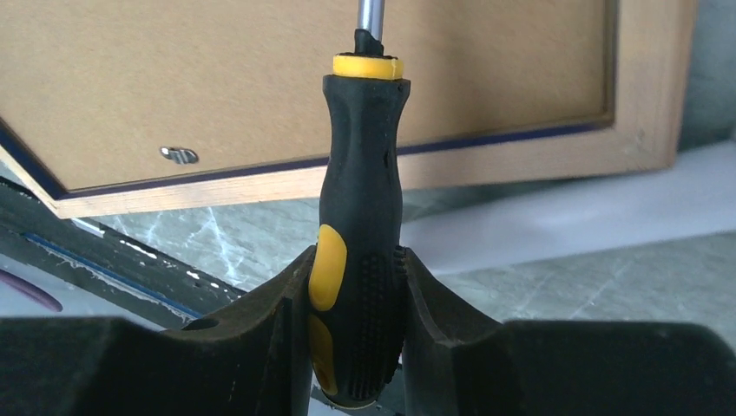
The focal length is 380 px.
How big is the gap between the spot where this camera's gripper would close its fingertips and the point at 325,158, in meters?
0.04

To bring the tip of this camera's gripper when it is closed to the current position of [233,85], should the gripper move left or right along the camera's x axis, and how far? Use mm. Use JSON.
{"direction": "left", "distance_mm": 51}

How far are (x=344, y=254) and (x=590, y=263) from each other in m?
0.12

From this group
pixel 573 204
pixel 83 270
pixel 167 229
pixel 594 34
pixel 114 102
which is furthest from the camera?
pixel 83 270

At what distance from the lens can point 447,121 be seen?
13.2 centimetres

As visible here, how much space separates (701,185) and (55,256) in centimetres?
44.3

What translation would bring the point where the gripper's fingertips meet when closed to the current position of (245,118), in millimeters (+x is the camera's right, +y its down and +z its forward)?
(-49, -56, 10)

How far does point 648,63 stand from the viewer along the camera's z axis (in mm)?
94

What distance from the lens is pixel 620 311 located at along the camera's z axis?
174 mm

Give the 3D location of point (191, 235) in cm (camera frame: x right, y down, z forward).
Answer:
(-12.3, 1.9, 25.1)

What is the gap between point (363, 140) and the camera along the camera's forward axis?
96 mm

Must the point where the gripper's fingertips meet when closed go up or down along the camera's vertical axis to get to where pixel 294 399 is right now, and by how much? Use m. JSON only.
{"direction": "down", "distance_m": 0.032}

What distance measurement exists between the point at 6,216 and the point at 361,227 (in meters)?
0.39

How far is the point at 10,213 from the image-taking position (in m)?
0.32

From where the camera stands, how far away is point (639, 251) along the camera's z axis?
0.15 meters

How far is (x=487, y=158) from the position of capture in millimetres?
125

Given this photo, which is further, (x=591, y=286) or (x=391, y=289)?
(x=591, y=286)

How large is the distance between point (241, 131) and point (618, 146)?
14.1 centimetres

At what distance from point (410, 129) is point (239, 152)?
0.08 m

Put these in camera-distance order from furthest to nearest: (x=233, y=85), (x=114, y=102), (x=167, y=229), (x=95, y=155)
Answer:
(x=167, y=229) > (x=95, y=155) > (x=114, y=102) > (x=233, y=85)

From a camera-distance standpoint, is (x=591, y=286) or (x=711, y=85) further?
(x=591, y=286)

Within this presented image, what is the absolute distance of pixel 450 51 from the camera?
0.12 m

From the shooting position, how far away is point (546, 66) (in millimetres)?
111

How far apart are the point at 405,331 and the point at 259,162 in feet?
0.34

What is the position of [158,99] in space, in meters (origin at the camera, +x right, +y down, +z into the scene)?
(-0.097, -0.048, 0.168)

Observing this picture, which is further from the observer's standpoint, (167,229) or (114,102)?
(167,229)

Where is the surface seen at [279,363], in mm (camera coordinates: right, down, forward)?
(-21, 34, 82)
